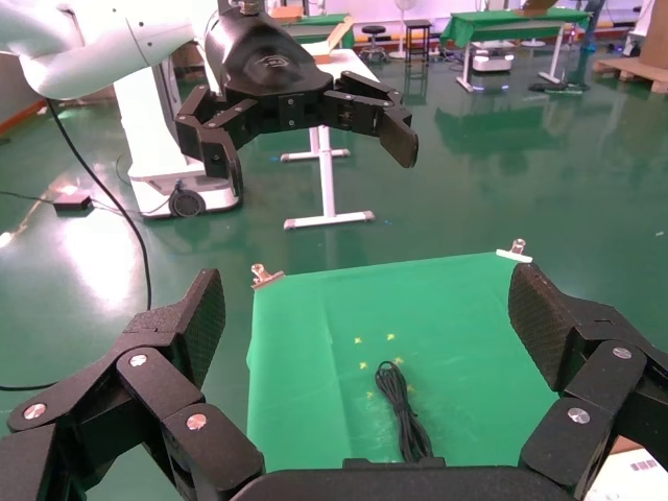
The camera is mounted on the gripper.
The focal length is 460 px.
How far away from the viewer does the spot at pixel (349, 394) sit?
Around 71.1 centimeters
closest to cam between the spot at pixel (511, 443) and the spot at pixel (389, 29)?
The spot at pixel (511, 443)
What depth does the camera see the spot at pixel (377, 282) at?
Around 96.2 centimeters
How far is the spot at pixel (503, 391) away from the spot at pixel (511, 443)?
Around 9.1 centimeters
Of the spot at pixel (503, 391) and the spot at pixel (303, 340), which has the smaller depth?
The spot at pixel (503, 391)
